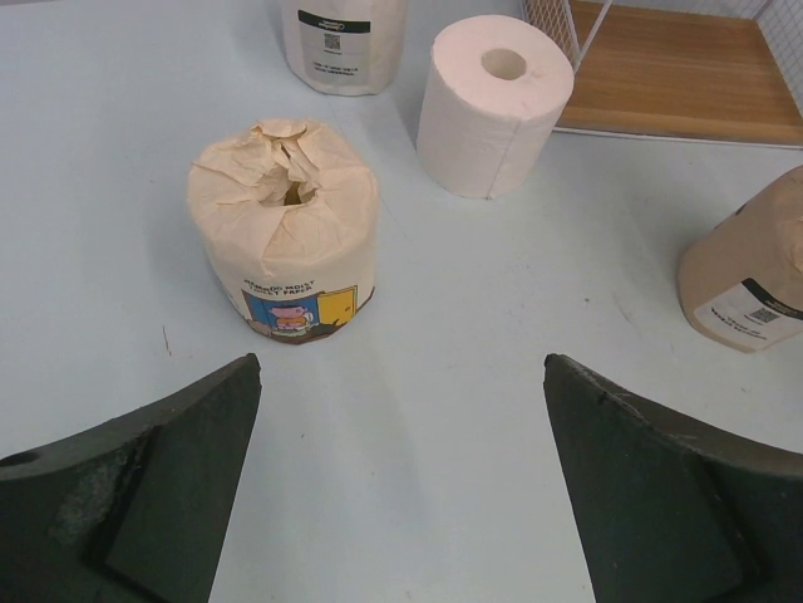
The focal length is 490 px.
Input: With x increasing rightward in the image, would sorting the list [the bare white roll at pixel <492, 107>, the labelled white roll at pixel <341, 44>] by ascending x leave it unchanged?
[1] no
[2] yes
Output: 1
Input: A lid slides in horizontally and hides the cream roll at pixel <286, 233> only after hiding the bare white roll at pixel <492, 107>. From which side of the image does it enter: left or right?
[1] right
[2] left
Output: 1
